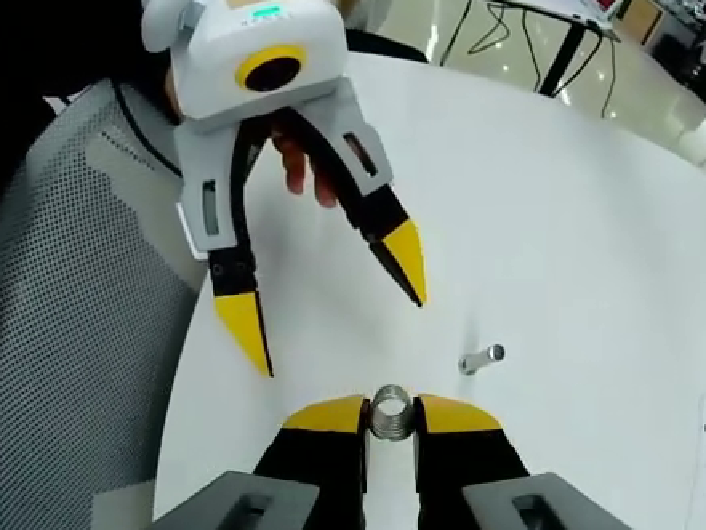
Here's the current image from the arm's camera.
(1) What depth would a depth sensor at the camera report for point (312, 18) in millimetres?
Solution: roughly 93 millimeters
(2) How much distance separates the camera from the bare pin at (482, 357) in millimetres?
Solution: roughly 217 millimeters
(3) Please give distance of the bare pin at (482, 357) from point (631, 87). In millimetres, please.
Solution: roughly 3266 millimeters
(4) Does the camera see point (380, 47) from a shorter distance than point (389, 463)?
Solution: nope
(5) Which lies at a shorter distance from the camera: point (92, 221) or point (631, 87)?
Solution: point (92, 221)
(6) How far from the camera would you say point (653, 329) is in millimetres?
Solution: roughly 262 millimeters
(7) does point (111, 420) sit further than 400 millimeters away from the lens
Solution: nope
(8) How long would a straight line from point (653, 329) to point (380, 47) be in millimetres?
Solution: roughly 946 millimeters
